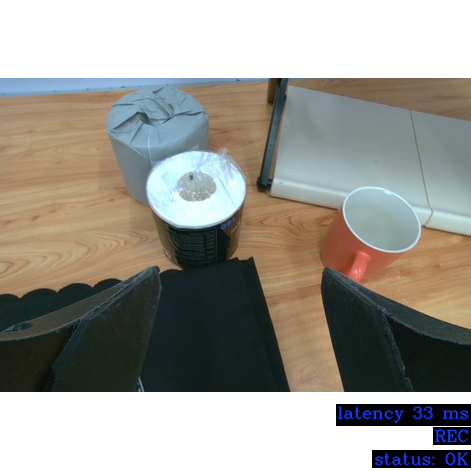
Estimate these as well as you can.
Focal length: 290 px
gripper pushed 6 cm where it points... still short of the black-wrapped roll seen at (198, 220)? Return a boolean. true
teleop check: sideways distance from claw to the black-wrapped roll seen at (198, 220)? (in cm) left 4.2 cm
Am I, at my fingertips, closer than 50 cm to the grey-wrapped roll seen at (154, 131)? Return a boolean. true
